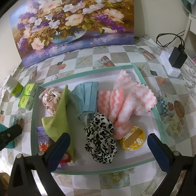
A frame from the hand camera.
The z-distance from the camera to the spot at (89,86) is 202mm.
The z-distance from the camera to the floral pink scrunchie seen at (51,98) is 221mm.
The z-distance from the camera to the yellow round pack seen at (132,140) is 150mm.
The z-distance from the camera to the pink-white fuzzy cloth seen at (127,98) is 161mm.
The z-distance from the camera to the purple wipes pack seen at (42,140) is 170mm.
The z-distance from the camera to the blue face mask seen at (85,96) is 192mm.
